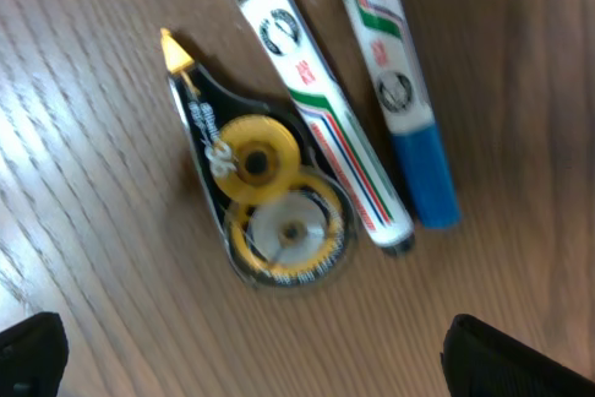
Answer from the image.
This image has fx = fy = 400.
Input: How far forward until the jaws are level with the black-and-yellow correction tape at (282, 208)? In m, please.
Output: 0.049 meters
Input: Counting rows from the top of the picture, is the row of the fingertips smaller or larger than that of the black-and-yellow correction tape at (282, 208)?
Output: larger
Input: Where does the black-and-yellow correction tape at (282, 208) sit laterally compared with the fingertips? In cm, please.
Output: 1.1 centimeters to the right
